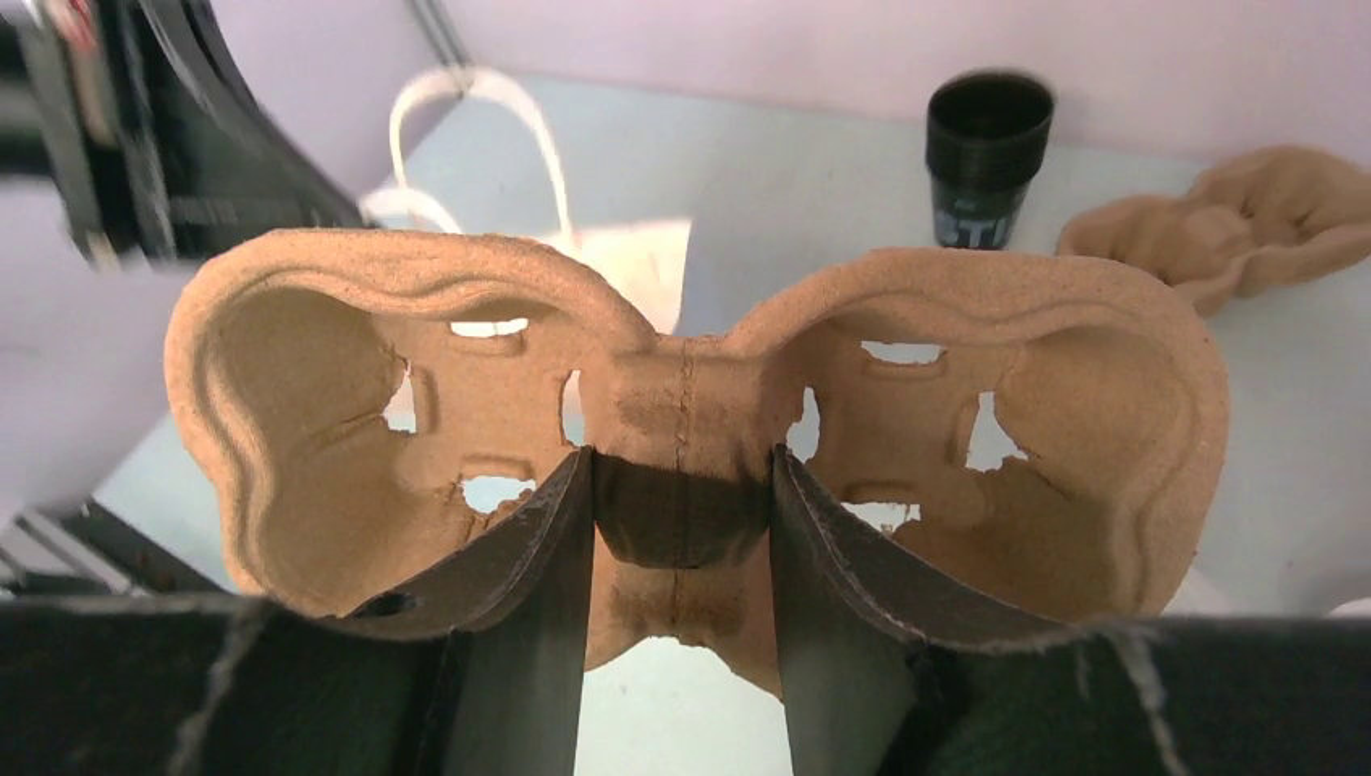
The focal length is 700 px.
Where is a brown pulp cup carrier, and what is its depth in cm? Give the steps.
Pixel: (311, 316)
Edge pixels: (188, 449), (1215, 480)
Span in pixels = √((1215 − 188)² + (480 − 449)²) = 1027 px
Real span ≈ 20.9 cm
Depth = focal length × real span / span in pixels = 700 × 20.9 / 1027 = 14.2 cm
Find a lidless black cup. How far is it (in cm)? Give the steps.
Pixel: (991, 105)
Edge pixels: (925, 155), (1041, 163)
Span in pixels = √((1041 − 925)² + (163 − 155)²) = 116 px
Real span ≈ 8.4 cm
Depth = focal length × real span / span in pixels = 700 × 8.4 / 116 = 50.7 cm
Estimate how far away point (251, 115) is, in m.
0.271
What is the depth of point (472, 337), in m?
0.158
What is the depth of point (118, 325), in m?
0.727
